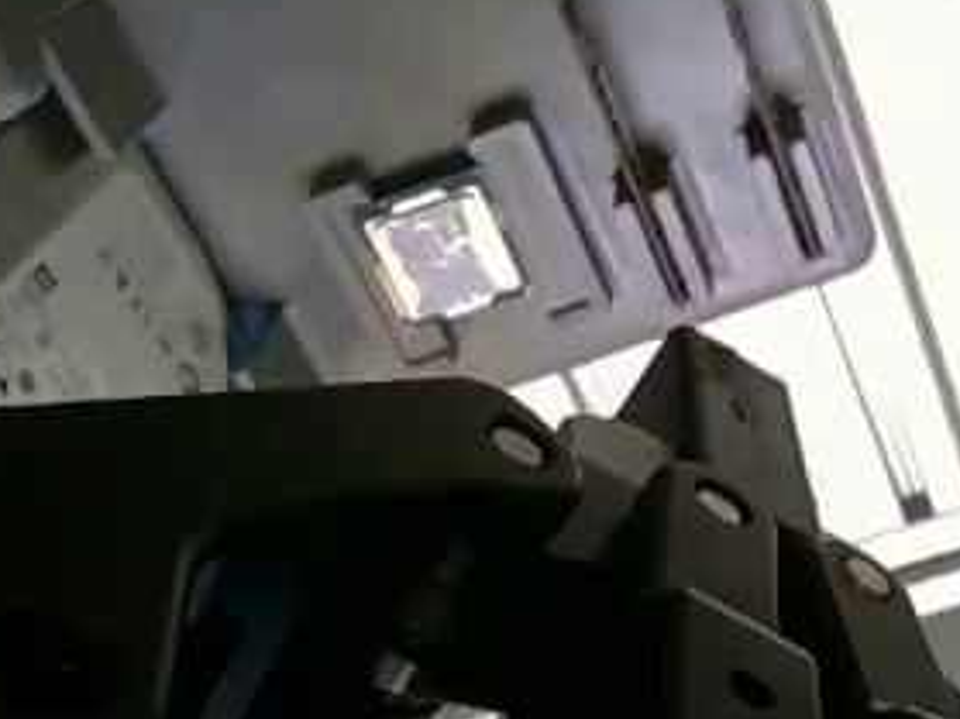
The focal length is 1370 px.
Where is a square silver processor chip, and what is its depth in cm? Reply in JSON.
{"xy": [442, 252], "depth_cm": 35.5}
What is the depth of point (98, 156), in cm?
32.9
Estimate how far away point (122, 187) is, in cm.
33.6
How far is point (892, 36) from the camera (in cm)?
34.4
